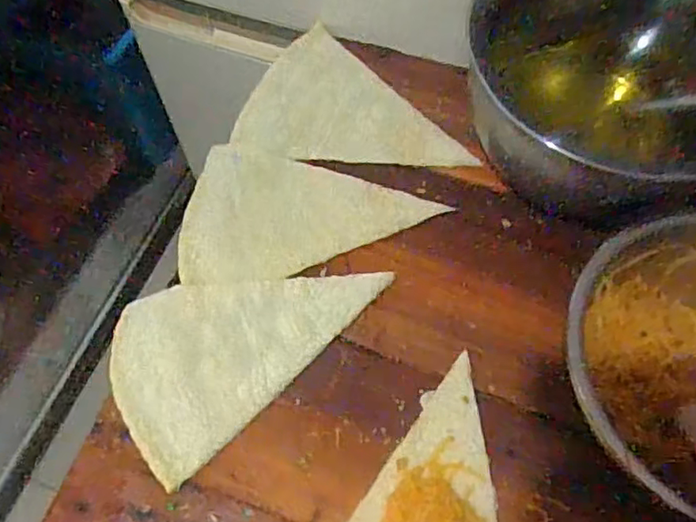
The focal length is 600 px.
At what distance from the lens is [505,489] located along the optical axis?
0.47m

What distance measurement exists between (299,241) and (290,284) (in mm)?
44

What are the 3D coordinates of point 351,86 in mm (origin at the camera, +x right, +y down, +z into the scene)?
(4, -184, 637)

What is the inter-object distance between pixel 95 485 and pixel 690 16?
0.63m

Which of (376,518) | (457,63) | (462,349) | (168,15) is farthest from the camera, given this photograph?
(168,15)

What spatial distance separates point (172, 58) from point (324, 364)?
54.6cm

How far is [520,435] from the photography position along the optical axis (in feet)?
1.57

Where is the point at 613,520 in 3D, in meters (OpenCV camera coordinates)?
(0.189, 0.185, 0.430)

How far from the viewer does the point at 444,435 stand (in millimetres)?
481

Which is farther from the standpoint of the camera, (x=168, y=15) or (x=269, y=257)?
(x=168, y=15)

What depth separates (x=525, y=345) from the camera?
509 mm

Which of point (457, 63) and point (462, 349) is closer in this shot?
point (462, 349)

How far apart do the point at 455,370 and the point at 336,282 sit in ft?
0.42

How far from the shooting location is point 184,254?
21.62 inches

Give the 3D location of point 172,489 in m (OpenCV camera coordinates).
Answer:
(-0.133, 0.174, 0.459)

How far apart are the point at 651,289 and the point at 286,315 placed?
0.32m

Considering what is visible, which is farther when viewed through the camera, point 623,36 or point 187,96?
point 187,96

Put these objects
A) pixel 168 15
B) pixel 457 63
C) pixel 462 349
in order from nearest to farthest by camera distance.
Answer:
pixel 462 349, pixel 457 63, pixel 168 15

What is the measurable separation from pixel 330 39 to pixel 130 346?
381 millimetres

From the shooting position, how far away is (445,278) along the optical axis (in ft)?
1.80

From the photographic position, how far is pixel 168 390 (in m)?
0.49

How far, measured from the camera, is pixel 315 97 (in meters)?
0.63

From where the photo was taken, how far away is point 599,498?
1.444 feet
